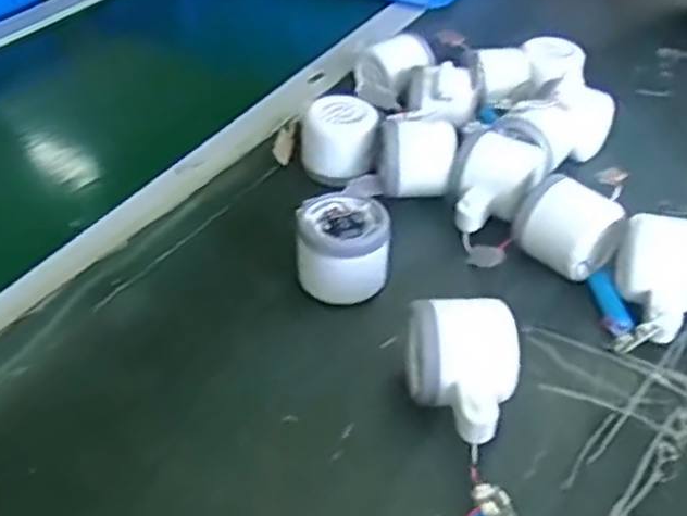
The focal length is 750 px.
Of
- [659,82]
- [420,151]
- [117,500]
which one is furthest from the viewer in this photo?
[659,82]

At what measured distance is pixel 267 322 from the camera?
0.479m

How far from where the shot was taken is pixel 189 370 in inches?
17.64

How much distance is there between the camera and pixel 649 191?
1.960ft

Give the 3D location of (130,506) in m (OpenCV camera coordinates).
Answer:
(-0.107, 0.126, 0.383)

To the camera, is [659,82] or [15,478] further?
[659,82]

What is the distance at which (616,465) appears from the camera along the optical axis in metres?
0.403

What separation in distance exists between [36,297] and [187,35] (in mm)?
731

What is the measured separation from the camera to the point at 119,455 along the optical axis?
40.5 centimetres

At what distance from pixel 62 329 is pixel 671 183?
46.9 centimetres

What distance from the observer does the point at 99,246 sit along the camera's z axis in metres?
0.506

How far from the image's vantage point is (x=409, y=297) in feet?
1.674

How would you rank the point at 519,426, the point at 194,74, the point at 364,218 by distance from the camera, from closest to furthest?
the point at 519,426, the point at 364,218, the point at 194,74

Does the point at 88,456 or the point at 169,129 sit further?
the point at 169,129

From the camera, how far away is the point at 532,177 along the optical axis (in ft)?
1.794

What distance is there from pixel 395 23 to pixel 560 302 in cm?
49.7

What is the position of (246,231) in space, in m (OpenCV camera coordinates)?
(-0.068, -0.018, 0.530)

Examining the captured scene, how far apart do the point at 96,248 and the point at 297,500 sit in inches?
8.78

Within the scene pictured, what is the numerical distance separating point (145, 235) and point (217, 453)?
0.182m

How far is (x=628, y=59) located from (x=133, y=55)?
2.253 feet

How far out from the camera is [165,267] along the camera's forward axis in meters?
0.498

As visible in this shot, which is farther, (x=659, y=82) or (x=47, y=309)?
(x=659, y=82)

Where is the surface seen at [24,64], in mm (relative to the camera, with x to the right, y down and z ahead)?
(-441, -267, 1040)
